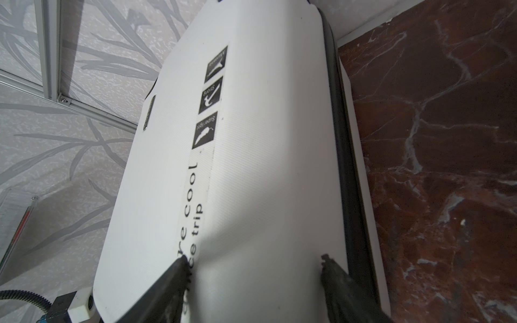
Which vertical direction in the image leads the gripper toward the black printed words @ (192, 196)?
Up

Would moving the gripper left take it away from the black printed words @ (192, 196)?
No

Does a forward translation of 9 mm leave the gripper's fingertips short of the point level with the luggage @ (266, 167)?
Yes

